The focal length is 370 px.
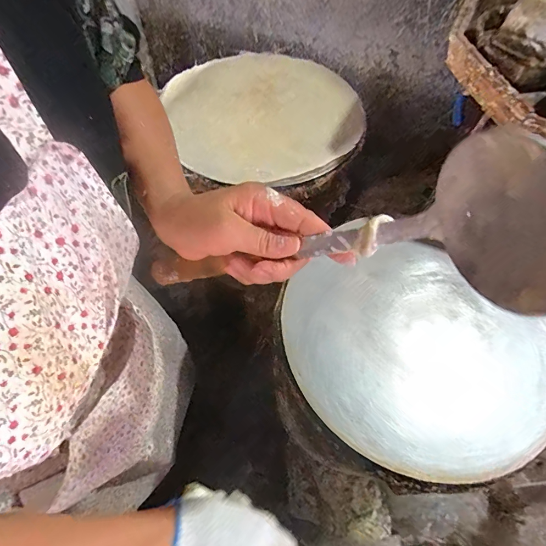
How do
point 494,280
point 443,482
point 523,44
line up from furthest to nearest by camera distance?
point 523,44, point 443,482, point 494,280

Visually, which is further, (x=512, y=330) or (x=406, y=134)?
(x=406, y=134)

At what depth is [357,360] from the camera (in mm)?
492

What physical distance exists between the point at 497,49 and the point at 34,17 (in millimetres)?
509

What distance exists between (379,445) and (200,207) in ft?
1.145

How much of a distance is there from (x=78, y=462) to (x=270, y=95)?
69.1 cm

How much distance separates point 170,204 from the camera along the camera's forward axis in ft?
0.998

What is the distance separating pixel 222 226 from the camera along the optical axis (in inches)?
10.88

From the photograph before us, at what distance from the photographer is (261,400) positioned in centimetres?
123.0

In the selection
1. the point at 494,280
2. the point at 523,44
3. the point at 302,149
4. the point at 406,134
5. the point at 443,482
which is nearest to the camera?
the point at 494,280

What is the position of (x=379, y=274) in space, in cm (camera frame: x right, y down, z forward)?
(15.5, 0.3, 54.6)

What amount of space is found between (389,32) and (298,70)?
20.6cm

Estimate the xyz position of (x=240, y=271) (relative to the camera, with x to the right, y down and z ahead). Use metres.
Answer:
(-0.028, -0.001, 0.306)

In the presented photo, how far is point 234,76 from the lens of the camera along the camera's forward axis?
78.2 cm

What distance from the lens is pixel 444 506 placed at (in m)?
0.999

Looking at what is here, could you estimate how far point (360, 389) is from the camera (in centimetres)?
47.1

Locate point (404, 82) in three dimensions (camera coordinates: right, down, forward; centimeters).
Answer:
(30.0, -43.6, 86.8)

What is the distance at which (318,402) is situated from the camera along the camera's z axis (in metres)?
0.460

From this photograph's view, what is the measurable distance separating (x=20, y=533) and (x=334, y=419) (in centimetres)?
32.3

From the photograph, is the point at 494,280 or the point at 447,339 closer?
the point at 494,280

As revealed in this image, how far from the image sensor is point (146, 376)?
1.428 ft

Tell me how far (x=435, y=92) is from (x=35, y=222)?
0.889 meters
